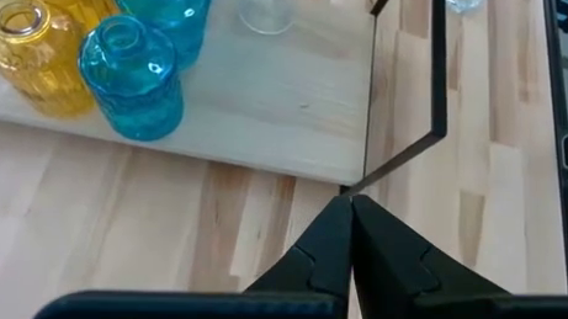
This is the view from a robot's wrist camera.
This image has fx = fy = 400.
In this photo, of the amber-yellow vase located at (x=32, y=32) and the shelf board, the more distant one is the shelf board.
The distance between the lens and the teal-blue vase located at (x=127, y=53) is 25.2 cm.
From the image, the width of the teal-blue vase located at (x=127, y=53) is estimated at 5.9 cm.
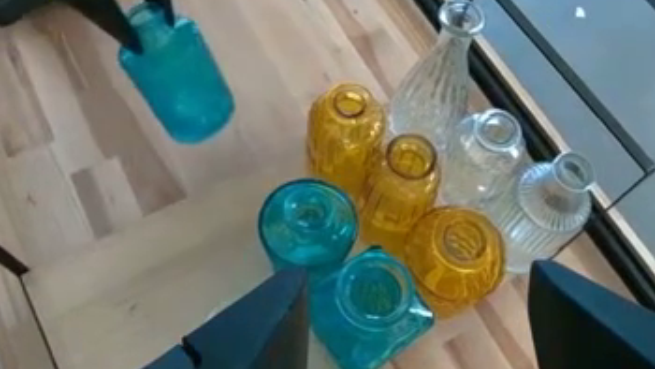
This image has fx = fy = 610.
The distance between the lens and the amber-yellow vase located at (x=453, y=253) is 40.7 cm.
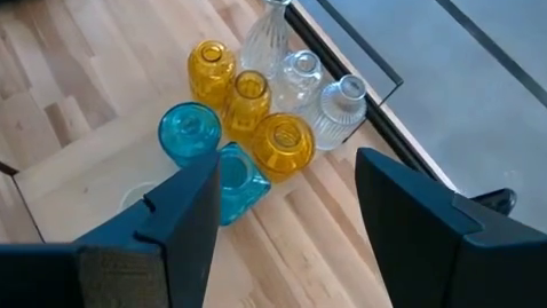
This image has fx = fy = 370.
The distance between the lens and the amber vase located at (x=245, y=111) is 42.1 cm.
